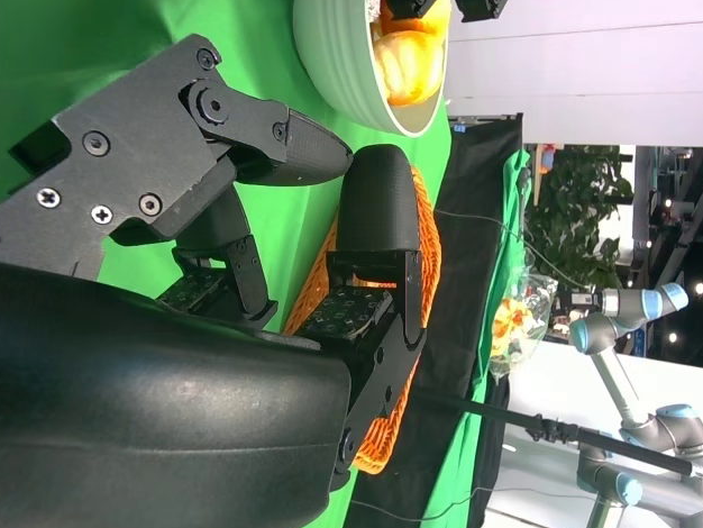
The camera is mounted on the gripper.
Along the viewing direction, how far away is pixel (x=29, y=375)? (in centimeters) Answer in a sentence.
In this image, the depth of pixel (x=29, y=375) is roughly 6.1 cm.
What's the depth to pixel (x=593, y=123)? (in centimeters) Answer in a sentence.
The z-distance from the camera to pixel (x=593, y=123) is 248.3 cm.
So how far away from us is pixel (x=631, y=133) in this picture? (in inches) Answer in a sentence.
From the lens, pixel (x=631, y=133) is about 96.0 in away.
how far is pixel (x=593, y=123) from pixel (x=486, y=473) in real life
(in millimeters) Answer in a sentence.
The segment joining pixel (x=486, y=473) and pixel (x=593, y=123) has a length of 2186 mm.
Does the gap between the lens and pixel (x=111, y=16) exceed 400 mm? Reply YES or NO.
NO.
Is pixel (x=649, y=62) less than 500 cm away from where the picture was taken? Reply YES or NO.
YES.
